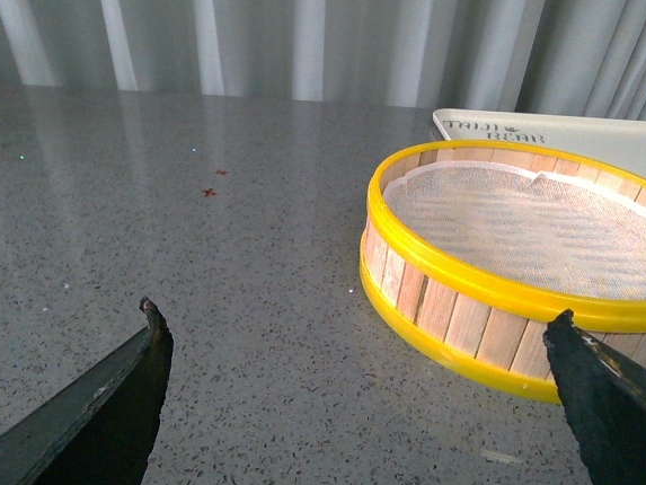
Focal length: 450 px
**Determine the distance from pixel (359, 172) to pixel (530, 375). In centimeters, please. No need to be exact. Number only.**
30

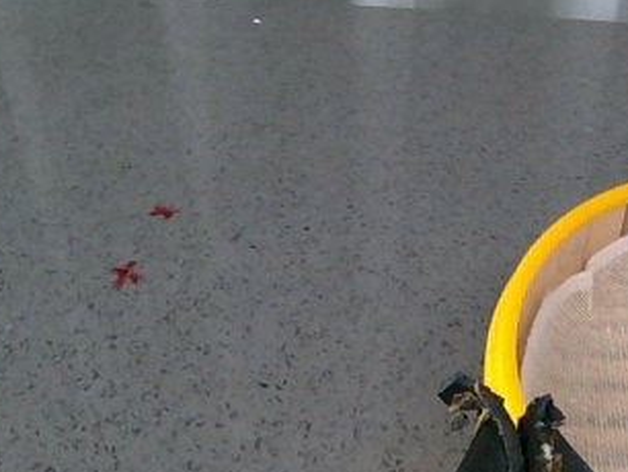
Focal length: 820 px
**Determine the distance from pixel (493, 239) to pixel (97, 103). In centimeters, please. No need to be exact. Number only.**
25

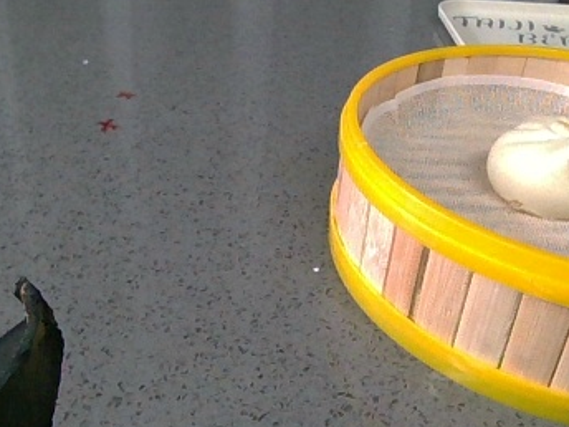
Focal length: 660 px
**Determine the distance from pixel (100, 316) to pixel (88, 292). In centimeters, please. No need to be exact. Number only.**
2

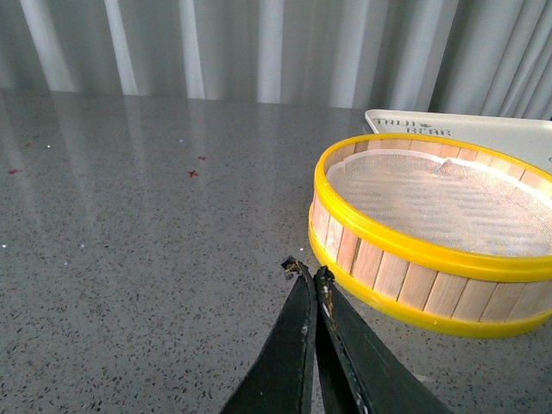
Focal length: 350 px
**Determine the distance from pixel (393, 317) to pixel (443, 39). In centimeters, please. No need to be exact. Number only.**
61

